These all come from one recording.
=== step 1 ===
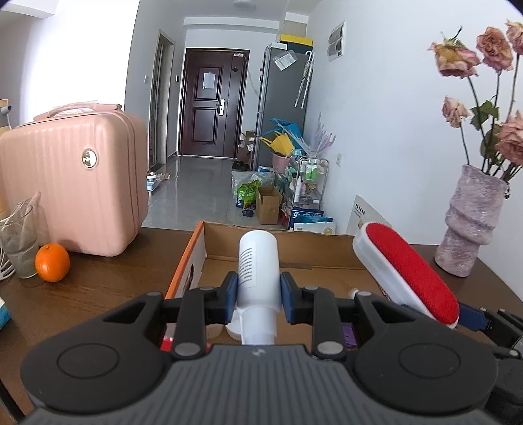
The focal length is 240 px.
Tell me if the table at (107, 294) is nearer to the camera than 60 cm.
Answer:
yep
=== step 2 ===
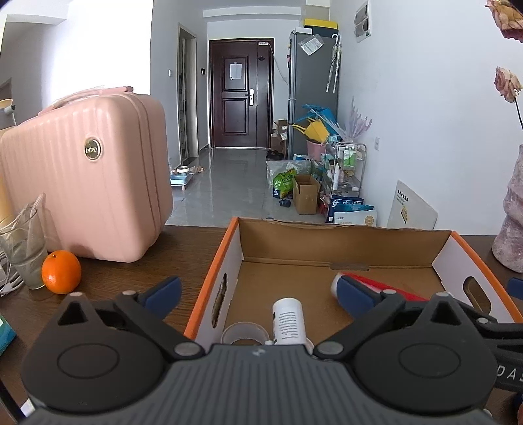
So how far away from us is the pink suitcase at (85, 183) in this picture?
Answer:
approximately 24 cm
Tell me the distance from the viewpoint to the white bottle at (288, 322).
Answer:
approximately 20 cm
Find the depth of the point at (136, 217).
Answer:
approximately 28 cm
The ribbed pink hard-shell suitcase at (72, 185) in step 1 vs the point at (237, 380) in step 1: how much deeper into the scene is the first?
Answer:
approximately 23 cm
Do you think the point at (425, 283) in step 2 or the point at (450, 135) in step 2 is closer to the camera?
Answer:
the point at (425, 283) in step 2
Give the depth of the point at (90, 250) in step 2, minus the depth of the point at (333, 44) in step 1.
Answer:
-139 cm
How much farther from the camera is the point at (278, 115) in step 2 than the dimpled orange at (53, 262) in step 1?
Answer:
391 cm
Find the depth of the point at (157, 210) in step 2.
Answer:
approximately 33 cm
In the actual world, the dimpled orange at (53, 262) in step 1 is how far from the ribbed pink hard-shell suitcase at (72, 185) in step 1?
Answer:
approximately 12 cm
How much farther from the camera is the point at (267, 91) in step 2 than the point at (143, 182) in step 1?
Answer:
358 cm
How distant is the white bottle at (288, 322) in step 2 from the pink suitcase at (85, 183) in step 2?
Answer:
approximately 28 cm
